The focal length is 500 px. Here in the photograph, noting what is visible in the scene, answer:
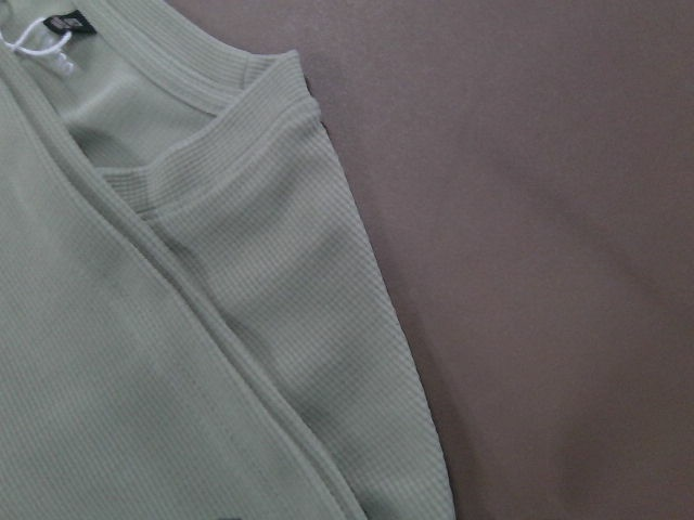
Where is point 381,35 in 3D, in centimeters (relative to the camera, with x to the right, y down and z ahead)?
(1.2, -8.0, 17.8)

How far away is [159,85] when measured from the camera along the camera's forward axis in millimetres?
188

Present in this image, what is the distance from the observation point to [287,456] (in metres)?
0.16

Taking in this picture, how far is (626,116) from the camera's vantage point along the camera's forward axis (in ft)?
0.53

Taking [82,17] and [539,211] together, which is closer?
[539,211]

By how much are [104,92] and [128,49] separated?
19 mm

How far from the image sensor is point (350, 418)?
0.16 meters

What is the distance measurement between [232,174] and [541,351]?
4.67 inches

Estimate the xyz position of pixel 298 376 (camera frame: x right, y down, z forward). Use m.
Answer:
(-0.016, 0.039, 0.166)

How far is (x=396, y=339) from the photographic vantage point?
0.530 ft

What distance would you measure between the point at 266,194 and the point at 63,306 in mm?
86

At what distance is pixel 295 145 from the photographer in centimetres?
17.2

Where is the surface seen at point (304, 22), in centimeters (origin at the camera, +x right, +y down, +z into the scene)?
(-1.6, -8.7, 18.4)

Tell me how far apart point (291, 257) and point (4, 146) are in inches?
4.89

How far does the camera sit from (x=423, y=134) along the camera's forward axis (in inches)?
6.75

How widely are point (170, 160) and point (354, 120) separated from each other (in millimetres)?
68

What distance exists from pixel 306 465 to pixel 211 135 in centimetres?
11.8

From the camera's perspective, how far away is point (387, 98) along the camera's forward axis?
0.17 meters

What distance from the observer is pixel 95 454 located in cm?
17.3
